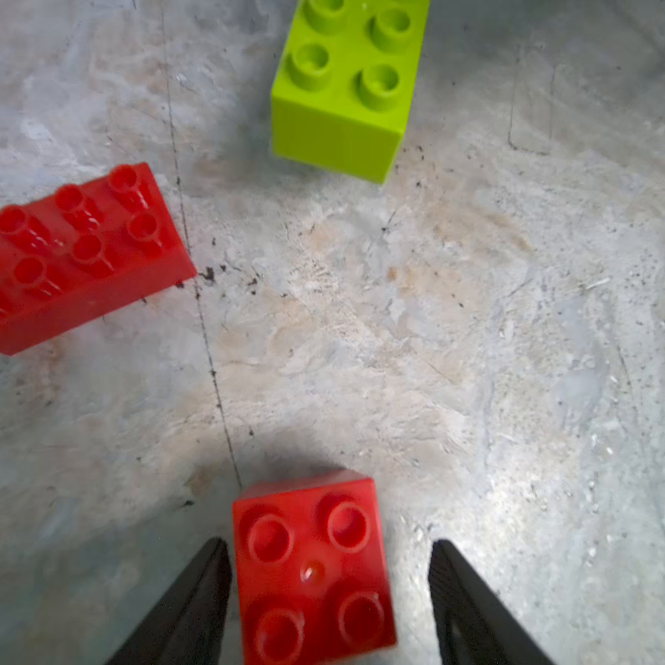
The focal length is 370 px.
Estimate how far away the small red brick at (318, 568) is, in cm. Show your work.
Actual span ≈ 3.1 cm
Opposite edges: (236, 580), (384, 560)
Apparent span = sqrt((384 - 236)^2 + (580 - 560)^2) = 149 px
Distance = focal length * actual span / apparent span = 370 * 3.1 / 149 = 7.7 cm
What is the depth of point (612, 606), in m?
0.116
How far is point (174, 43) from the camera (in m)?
0.151
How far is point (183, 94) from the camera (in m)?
0.146
